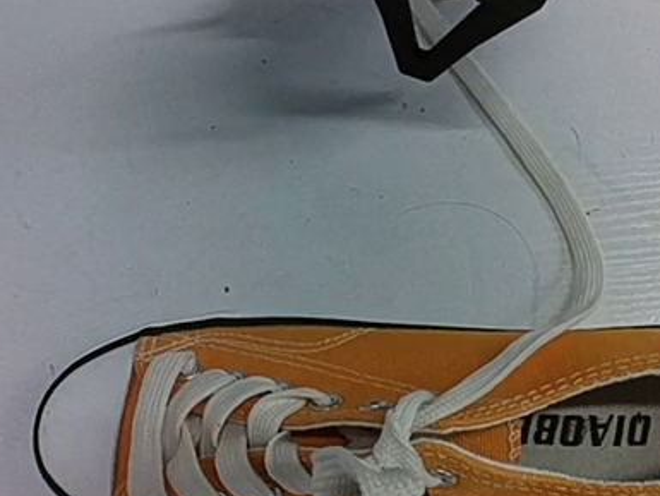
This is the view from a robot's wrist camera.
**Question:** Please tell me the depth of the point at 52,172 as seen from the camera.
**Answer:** The camera is 11 inches from the point at 52,172.

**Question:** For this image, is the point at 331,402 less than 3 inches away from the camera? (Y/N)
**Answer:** N

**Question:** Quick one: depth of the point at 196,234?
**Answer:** Maybe 10 inches.

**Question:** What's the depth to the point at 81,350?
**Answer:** Around 10 inches.

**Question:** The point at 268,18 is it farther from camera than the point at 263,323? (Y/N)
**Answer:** Y

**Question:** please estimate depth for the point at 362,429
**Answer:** I'd say 6 inches.

